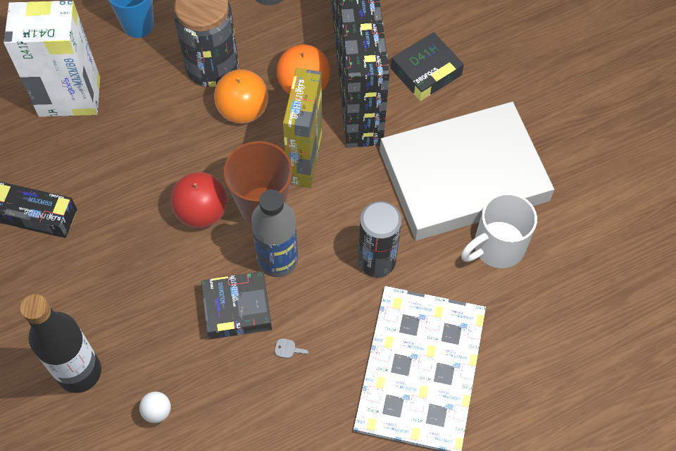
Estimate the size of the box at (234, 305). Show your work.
Physical size ≈ 8.4 cm
Opposite edges: (204, 310), (267, 300)
Size in the image = sqrt((267 - 204)^2 + (310 - 300)^2) = 64 px
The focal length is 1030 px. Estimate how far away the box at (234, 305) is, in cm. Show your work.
Distance from the camera = focal length * physical size / size in the image = 1030 * 8.4 / 64 = 135.2 cm
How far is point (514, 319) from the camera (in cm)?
140.6
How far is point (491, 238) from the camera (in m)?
1.38
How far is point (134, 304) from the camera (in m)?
1.41
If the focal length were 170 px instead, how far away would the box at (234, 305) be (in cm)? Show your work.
Distance from the camera = focal length * physical size / size in the image = 170 * 8.4 / 64 = 22.3 cm
